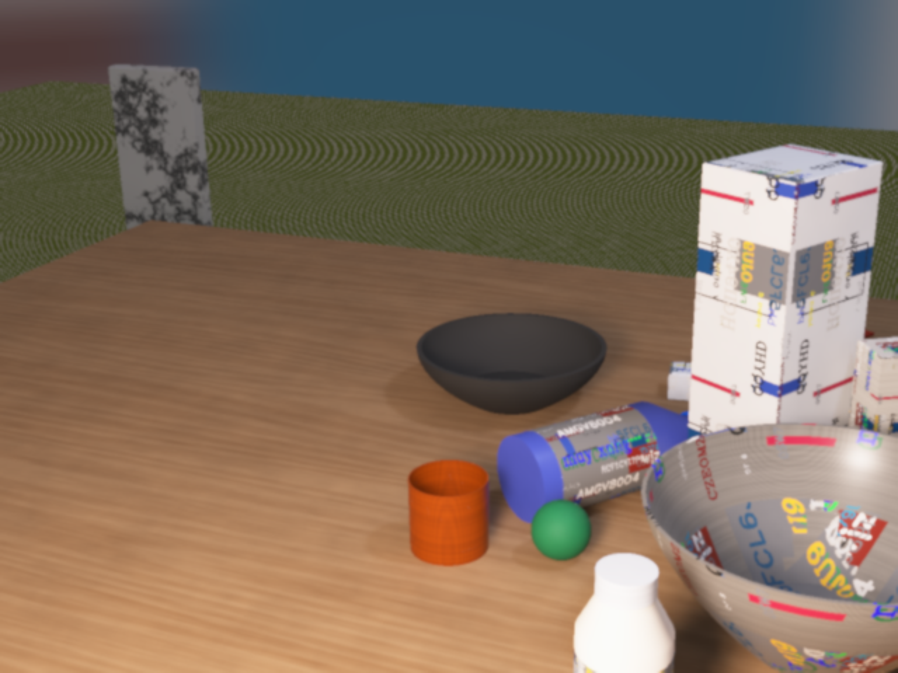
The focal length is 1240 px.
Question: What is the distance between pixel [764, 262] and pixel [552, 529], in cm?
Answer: 21.6

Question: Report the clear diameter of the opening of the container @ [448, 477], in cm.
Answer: 5.1

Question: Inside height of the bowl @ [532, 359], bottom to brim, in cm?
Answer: 4.1

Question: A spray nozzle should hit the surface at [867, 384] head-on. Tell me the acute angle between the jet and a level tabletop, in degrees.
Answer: 0

